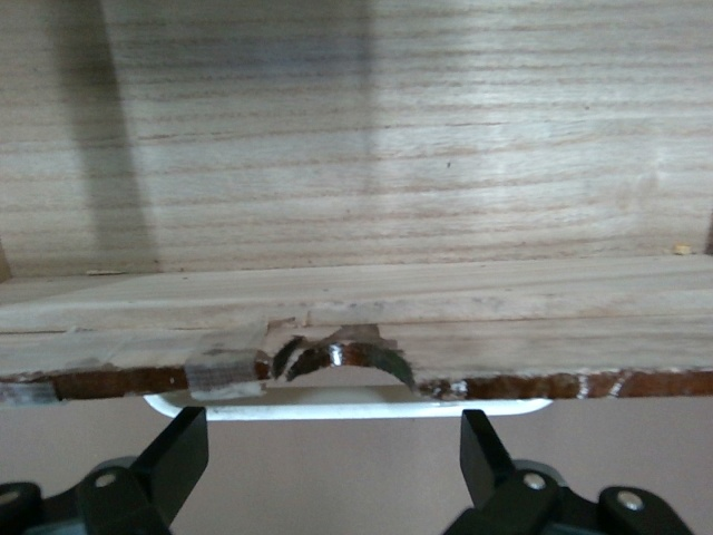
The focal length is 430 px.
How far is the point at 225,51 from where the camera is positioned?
0.15m

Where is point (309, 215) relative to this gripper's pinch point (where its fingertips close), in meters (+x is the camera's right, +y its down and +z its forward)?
(-0.010, -0.085, 0.009)

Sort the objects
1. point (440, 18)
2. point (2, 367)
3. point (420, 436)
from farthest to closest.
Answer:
point (420, 436) → point (440, 18) → point (2, 367)

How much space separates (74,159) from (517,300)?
175 millimetres

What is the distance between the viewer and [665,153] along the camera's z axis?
16.2cm

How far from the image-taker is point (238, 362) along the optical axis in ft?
0.40

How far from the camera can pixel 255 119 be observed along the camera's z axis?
162 mm

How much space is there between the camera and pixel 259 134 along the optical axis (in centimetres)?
16.4

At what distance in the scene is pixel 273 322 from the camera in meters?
0.14

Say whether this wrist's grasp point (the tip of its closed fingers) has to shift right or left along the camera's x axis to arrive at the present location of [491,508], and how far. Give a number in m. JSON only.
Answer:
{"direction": "right", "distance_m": 0.038}

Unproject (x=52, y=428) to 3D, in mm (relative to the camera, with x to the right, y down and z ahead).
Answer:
(-243, 124, 339)

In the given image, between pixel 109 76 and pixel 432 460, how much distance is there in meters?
0.33

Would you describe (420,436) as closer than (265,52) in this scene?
No

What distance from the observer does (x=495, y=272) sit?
0.16m

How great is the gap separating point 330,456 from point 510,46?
30.7 centimetres

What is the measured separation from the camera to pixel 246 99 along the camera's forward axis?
6.31 inches

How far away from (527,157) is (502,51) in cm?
3.9

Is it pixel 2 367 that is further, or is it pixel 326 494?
pixel 326 494

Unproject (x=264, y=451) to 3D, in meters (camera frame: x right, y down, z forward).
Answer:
(-0.076, 0.144, 0.344)

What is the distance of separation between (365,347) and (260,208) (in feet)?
0.25

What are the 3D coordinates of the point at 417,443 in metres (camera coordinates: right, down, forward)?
(0.045, 0.135, 0.339)

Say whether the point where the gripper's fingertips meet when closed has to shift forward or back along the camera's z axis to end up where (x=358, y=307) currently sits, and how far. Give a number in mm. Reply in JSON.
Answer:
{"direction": "back", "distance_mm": 20}

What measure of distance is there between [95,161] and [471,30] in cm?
15.0

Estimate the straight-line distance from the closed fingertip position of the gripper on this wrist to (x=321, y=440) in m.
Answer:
0.19

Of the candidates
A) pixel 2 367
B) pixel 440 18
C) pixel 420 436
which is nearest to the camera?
pixel 2 367

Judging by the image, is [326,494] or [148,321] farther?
[326,494]

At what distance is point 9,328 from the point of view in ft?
0.49
